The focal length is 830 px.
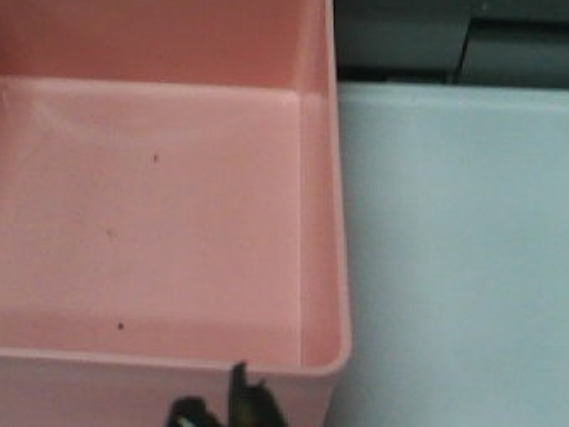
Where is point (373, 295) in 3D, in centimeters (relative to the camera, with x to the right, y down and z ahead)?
(4.8, 4.5, 45.8)

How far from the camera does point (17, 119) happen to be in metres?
0.54

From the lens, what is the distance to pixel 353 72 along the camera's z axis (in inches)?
24.13

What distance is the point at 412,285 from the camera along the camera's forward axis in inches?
18.33

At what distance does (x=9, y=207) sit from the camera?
0.48 m

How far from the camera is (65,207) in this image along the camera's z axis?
0.49 meters

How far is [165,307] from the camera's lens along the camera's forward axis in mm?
437

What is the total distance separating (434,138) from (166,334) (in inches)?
9.33

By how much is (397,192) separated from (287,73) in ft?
0.39

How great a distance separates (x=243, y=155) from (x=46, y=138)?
12.8 cm

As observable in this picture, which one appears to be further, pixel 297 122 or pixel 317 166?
pixel 297 122

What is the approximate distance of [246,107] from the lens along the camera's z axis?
1.858 feet

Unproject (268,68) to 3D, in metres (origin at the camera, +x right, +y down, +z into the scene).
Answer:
(-0.011, -0.098, 0.570)

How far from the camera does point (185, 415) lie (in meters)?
0.10

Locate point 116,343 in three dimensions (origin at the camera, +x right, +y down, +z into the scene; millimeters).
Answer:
(-86, 66, 418)

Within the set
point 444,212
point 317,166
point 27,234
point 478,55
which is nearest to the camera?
point 317,166

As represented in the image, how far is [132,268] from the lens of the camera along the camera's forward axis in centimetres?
45.5

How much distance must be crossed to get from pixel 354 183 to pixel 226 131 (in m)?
0.09

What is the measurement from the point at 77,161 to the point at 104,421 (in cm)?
23.5

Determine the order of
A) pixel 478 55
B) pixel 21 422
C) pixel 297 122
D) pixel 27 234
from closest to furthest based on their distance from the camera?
pixel 21 422, pixel 27 234, pixel 297 122, pixel 478 55

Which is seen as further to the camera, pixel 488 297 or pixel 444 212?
pixel 444 212

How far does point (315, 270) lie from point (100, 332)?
0.12m

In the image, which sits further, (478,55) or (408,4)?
(478,55)
